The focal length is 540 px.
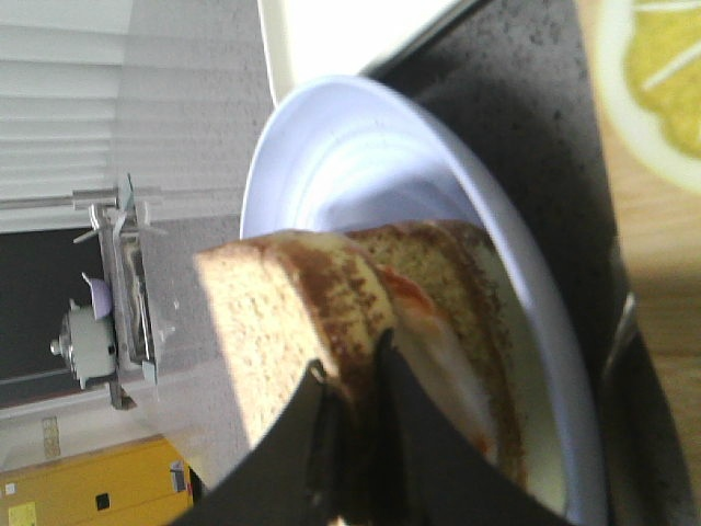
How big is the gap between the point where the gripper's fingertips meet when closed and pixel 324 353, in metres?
0.019

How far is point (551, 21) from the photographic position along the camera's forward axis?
13.0 cm

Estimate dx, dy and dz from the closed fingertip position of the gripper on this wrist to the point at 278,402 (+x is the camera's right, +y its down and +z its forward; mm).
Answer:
(-21, 7, 23)

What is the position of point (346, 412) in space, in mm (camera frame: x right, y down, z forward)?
(0, 28, 92)

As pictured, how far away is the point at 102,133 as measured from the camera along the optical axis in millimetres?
1144

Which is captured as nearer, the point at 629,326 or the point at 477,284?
the point at 629,326

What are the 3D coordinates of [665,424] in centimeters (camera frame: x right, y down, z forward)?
(6.4, 3.5, 10.9)

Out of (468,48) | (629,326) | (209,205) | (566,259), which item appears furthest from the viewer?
(209,205)

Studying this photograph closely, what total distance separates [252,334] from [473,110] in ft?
0.294

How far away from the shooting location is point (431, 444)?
79mm

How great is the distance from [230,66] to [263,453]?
311 millimetres

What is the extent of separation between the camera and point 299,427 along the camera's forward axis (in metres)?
0.085

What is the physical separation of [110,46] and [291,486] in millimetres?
908

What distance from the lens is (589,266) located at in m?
0.127

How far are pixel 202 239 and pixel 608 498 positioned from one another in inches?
15.48

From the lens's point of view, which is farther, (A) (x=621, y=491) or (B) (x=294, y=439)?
(A) (x=621, y=491)

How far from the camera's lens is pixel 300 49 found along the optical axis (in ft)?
0.812

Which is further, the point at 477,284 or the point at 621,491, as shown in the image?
the point at 477,284

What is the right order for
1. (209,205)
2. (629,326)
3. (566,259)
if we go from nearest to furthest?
(629,326) → (566,259) → (209,205)

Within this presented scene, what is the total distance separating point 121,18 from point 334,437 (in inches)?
32.39

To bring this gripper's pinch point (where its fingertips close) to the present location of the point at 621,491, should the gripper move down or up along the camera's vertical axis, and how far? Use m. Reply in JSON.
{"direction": "down", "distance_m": 0.020}

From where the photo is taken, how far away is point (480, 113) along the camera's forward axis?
15.3cm

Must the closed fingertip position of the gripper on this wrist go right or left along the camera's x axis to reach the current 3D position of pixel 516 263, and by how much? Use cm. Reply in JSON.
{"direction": "right", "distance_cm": 3.3}

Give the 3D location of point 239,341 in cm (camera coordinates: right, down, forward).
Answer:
(-3.3, 2.8, 16.5)

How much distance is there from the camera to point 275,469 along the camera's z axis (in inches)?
2.87

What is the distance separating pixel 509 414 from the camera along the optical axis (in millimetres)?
135
